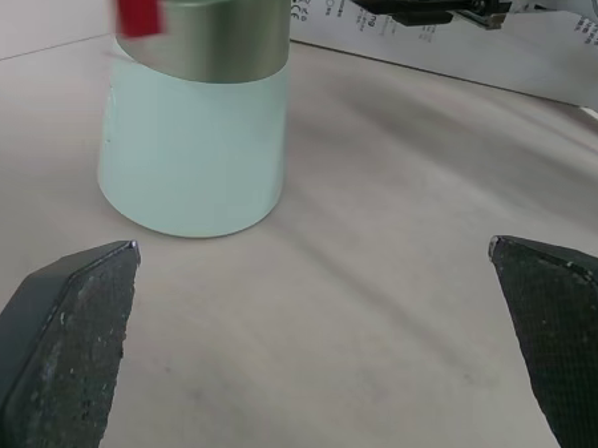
Q: What's the depth to the spot at pixel column 277, row 386?
A: 27.3 cm
B: 16.1 cm
C: 46.5 cm
A: B
Q: I'd like the distance from the camera to the spot at pixel column 130, row 164.
A: 28.8 cm
B: 19.1 cm
C: 12.7 cm
A: B
Q: Which is closest to the camera between the spot at pixel column 580, row 101 and the spot at pixel column 238, row 77?
A: the spot at pixel column 238, row 77
B: the spot at pixel column 580, row 101
A: A
Q: Quick check: how far is the spot at pixel column 170, row 317 from the spot at pixel column 238, row 77?
A: 8.3 cm
B: 4.0 cm
A: A
Q: How much distance separates the camera from the spot at pixel column 259, row 273?
A: 37.4 cm
B: 19.6 cm
A: B
Q: Estimate the camera's range to the spot at pixel column 178, row 156.
A: 38.8 cm
B: 18.5 cm
A: B
Q: What's the length of the vector from the spot at pixel column 130, row 164 to the spot at pixel column 259, row 273?
A: 6.2 cm
B: 3.0 cm
A: A
